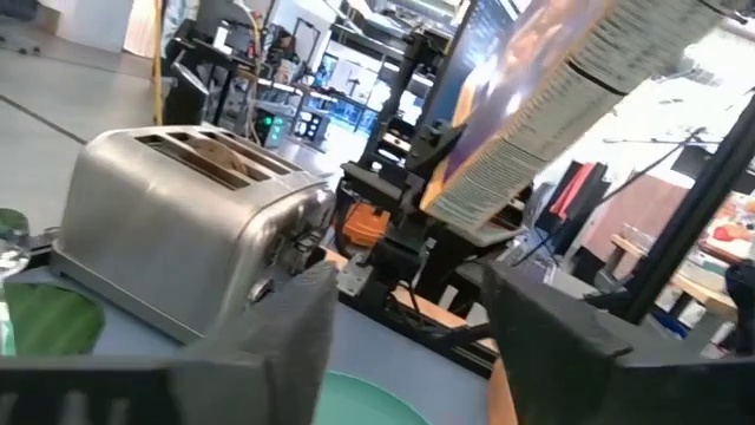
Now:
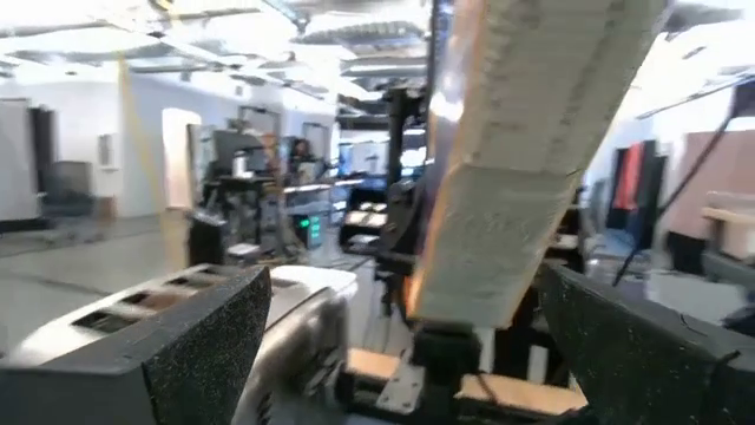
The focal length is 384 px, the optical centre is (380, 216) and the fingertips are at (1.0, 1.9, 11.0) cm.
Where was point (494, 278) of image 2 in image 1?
[482, 201]
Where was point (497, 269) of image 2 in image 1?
[486, 197]
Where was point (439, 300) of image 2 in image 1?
[444, 204]
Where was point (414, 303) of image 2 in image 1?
[428, 202]
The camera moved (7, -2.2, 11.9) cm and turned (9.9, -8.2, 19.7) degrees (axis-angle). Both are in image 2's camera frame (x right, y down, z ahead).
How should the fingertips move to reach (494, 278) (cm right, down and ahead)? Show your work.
Match in image 1: (482, 201)
Lens distortion: small
Corrected for the turn = (482, 201) rotated by (-9.9, 8.2, -19.7) degrees = (542, 222)
Disparity in y = 222 − 278 = -56 px
Pixels from centre = 222 − 216 = 6 px
Depth = (focal length × move down − pixels from centre × move ahead) ÷ disparity = (384 × (-2.2) − 6 × 11.9) ÷ (-56) = (-844.8 − 71.4) ÷ (-56) = -916.2 ÷ (-56) = 16.4 cm
Right of the camera = (x − centre x) × depth ÷ focal length = (494 − 380) × 16.4 ÷ 384 = 4.9 cm
Down from the camera = (y − centre y) × depth ÷ focal length = (278 − 216) × 16.4 ÷ 384 = 2.6 cm
Offset = (right, down, depth) − fingertips = (4.9, 2.6, 16.4) − (1.0, 1.9, 11.0) = (3.9, 0.7, 5.4) cm
Between the fingers? no
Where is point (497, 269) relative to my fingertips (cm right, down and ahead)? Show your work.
Match in image 1: (486, 197)
Lens distortion: small
Corrected for the turn = (486, 197) rotated by (-9.9, 8.2, -19.7) degrees = (545, 217)
Disparity in y = 217 − 269 = -52 px
Pixels from centre = 217 − 216 = 1 px
Depth = (focal length × move down − pixels from centre × move ahead) ÷ disparity = (384 × (-2.2) − 1 × 11.9) ÷ (-52) = (-844.8 − 11.9) ÷ (-52) = -856.7 ÷ (-52) = 16.5 cm
Right of the camera = (x − centre x) × depth ÷ focal length = (497 − 380) × 16.5 ÷ 384 = 5.0 cm
Down from the camera = (y − centre y) × depth ÷ focal length = (269 − 216) × 16.5 ÷ 384 = 2.3 cm
Offset = (right, down, depth) − fingertips = (5.0, 2.3, 16.5) − (1.0, 1.9, 11.0) = (4.0, 0.4, 5.5) cm
Between the fingers? no
